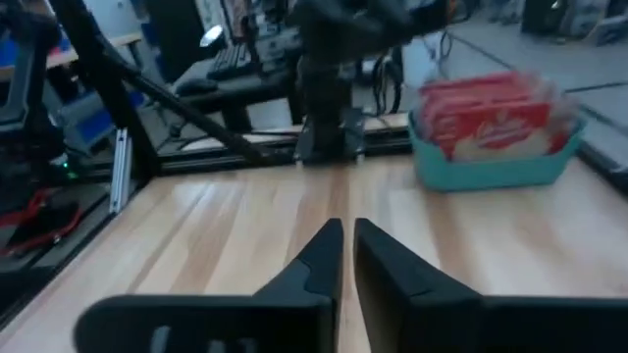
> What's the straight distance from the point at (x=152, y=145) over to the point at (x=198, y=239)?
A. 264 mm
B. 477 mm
A
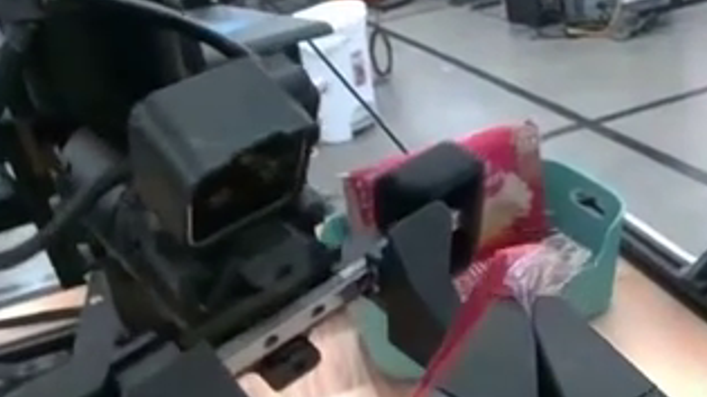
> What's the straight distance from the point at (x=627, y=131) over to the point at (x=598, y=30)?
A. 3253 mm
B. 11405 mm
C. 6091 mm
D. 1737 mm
D
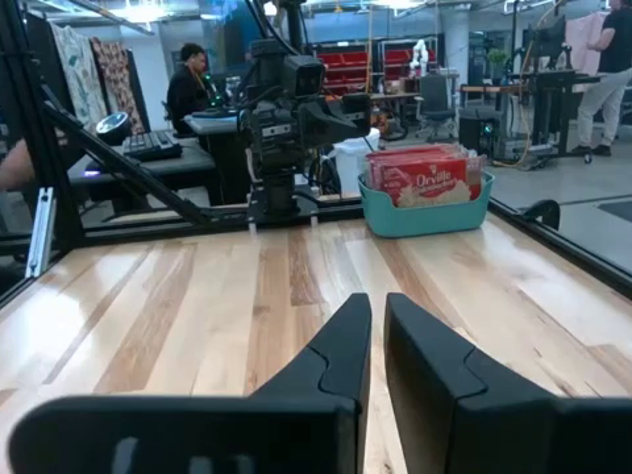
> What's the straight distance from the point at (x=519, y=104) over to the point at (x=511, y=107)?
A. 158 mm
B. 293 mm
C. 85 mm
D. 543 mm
C
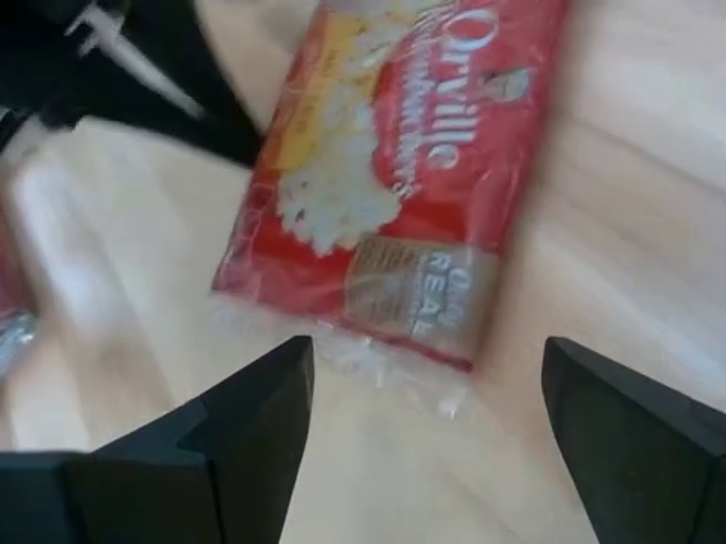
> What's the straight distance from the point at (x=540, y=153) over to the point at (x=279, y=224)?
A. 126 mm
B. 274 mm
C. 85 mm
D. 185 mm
C
